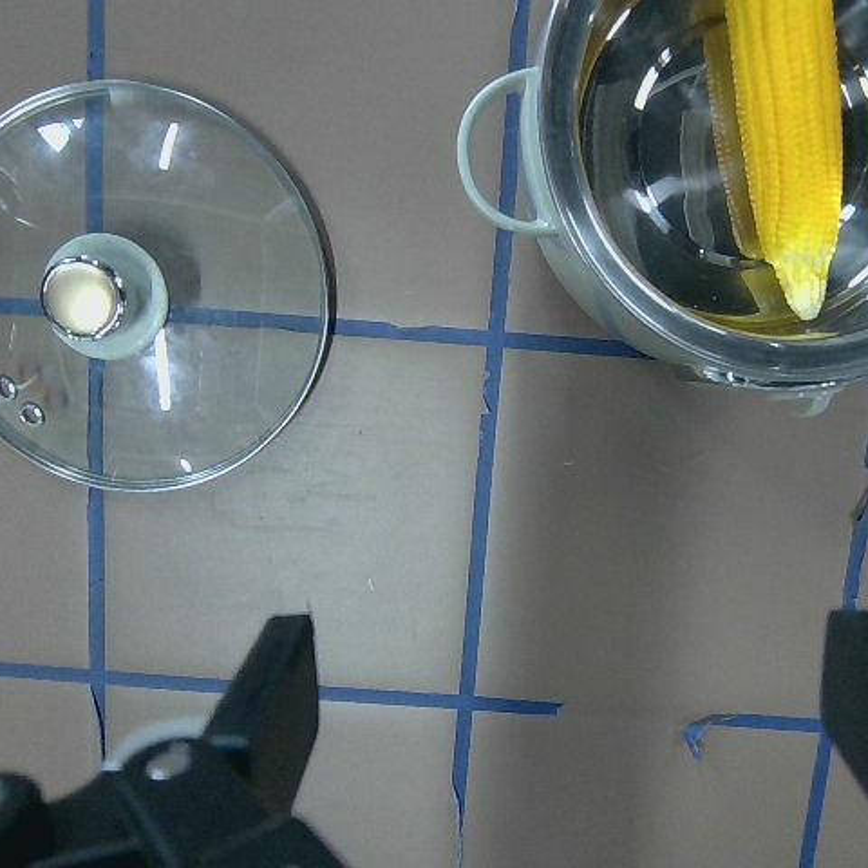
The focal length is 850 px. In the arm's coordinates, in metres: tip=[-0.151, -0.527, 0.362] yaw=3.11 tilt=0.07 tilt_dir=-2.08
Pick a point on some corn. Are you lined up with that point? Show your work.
Corn: pixel (787, 147)
Where the gripper would land: (521, 407)
Gap right in the picture ~ 0.125 m
Gap up in the picture ~ 0.134 m
Picture right, in the arm's axes = (cos(yaw), sin(yaw)) = (cos(3.11), sin(3.11)) = (-1.000, 0.032)
Picture up, in the arm's axes = (-sin(yaw), cos(yaw)) = (-0.032, -1.000)
Move = gap right * picture right + gap up * picture up = 0.125 * (-1.000, 0.032) + 0.134 * (-0.032, -1.000) = (-0.129, -0.130) m
Target = tip + move = (-0.151, -0.527) + (-0.129, -0.130) = (-0.280, -0.657) m
Length of the move = sqrt((-0.129)**2 + (-0.130)**2) = 0.183 m
Lined up (within 0.02 m)? 0.183 >= 0.02, so no
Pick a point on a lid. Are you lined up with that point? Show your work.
Lid: pixel (185, 342)
Where the gripper would land: (521, 407)
Gap right in the picture ~ -0.202 m
Gap up in the picture ~ 0.044 m
Picture right, in the arm's axes = (cos(yaw), sin(yaw)) = (cos(3.11), sin(3.11)) = (-1.000, 0.032)
Picture up, in the arm's axes = (-sin(yaw), cos(yaw)) = (-0.032, -1.000)
Move = gap right * picture right + gap up * picture up = -0.202 * (-1.000, 0.032) + 0.044 * (-0.032, -1.000) = (0.201, -0.050) m
Target = tip + move = (-0.151, -0.527) + (0.201, -0.050) = (0.050, -0.577) m
Length of the move = sqrt(0.201**2 + (-0.050)**2) = 0.207 m
Lined up (within 0.02 m)? 0.207 >= 0.02, so no
